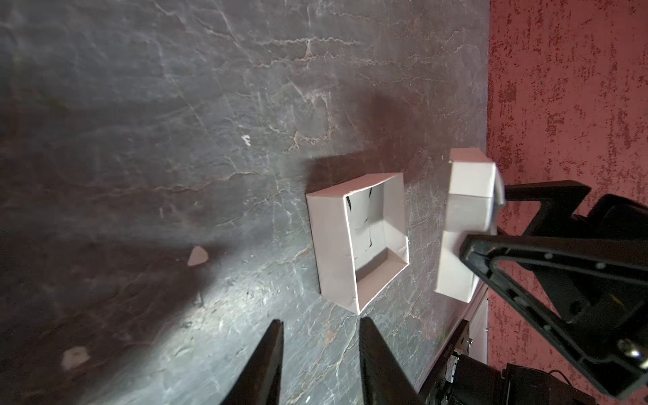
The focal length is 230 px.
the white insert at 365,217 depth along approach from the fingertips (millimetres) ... 93
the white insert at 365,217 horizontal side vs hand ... right
